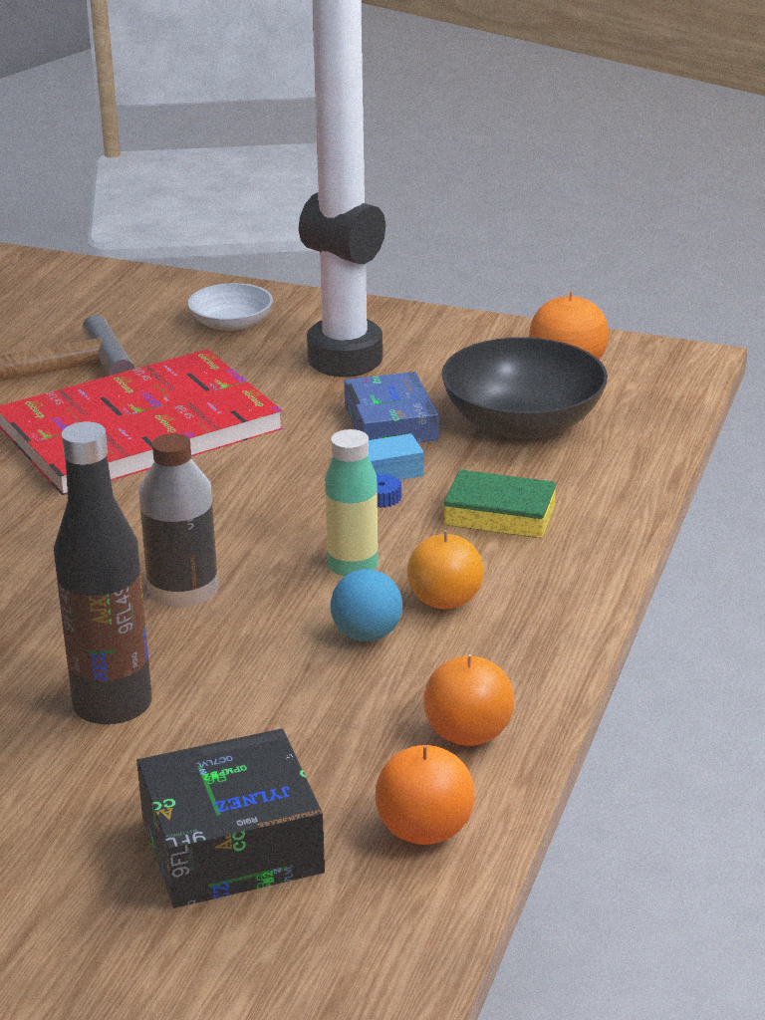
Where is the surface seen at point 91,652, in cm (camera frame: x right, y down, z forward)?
(-21.1, 10.3, 135.5)

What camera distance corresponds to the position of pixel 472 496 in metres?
1.612

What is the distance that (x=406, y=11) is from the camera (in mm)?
5515

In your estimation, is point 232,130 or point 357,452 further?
point 232,130

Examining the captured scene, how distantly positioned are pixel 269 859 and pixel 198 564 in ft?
1.122

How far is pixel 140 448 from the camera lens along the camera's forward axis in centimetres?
170.1

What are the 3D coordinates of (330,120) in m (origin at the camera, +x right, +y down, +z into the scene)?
(-0.048, -0.361, 1.736)

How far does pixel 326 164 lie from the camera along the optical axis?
1.763 metres

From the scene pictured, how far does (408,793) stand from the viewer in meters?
1.238

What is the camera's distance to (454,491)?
1620 mm

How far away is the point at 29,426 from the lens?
5.705ft

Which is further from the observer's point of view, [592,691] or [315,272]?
[315,272]

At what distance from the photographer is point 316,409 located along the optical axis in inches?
71.00

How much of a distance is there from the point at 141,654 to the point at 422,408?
1.538 feet

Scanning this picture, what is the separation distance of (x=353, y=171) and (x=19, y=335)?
0.419 m

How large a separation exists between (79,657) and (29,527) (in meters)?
0.292
